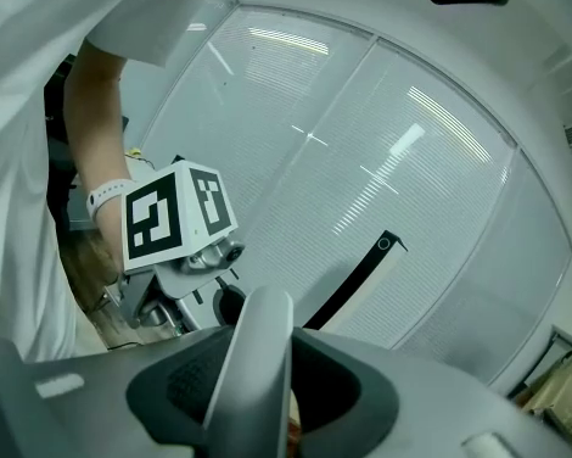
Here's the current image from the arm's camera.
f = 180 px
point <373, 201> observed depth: 38.3 inches
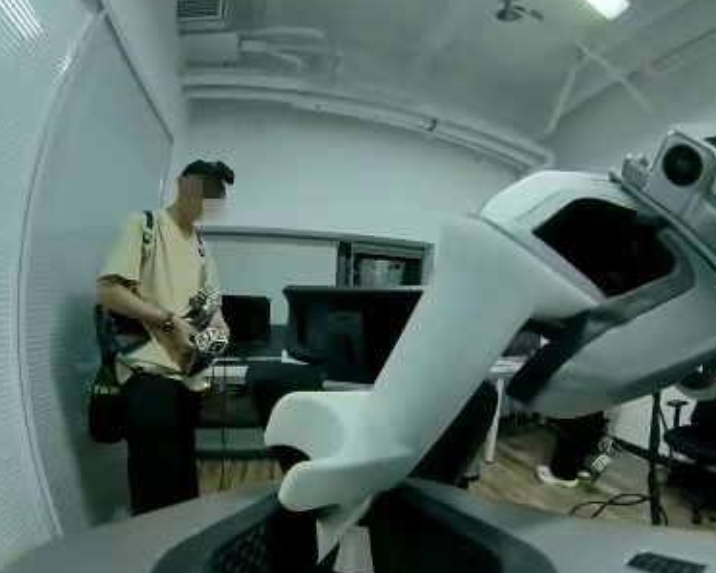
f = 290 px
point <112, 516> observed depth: 35.9 inches
